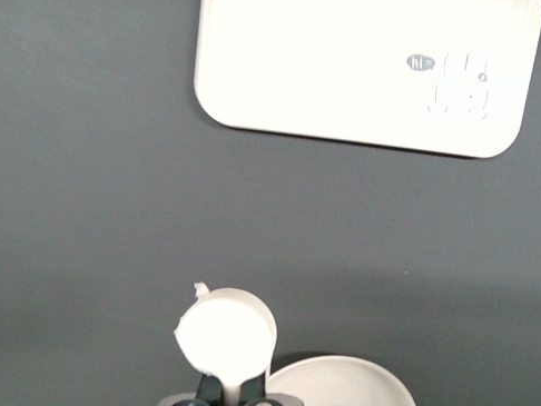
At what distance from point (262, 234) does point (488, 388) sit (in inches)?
11.91

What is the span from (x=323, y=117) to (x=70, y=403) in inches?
14.66

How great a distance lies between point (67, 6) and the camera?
14.67 inches

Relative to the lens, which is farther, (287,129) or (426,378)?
(426,378)

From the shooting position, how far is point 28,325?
1.310 feet

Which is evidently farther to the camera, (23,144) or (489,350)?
(489,350)

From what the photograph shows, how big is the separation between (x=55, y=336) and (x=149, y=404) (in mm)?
115

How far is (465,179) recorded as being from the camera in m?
0.426

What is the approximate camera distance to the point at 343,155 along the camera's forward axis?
1.350ft

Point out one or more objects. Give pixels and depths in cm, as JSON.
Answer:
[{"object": "bun", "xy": [226, 338], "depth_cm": 13.0}]

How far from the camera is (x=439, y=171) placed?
422mm

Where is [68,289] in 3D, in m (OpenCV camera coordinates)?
(-0.191, 0.082, 0.400)

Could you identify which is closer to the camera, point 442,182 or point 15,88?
point 15,88

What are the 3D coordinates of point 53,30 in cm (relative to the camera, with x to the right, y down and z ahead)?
(-18.5, -14.7, 37.4)

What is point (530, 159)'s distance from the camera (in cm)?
43.0

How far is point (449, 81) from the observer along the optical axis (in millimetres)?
410

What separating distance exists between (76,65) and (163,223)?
15.6 centimetres

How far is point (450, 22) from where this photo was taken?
0.405m
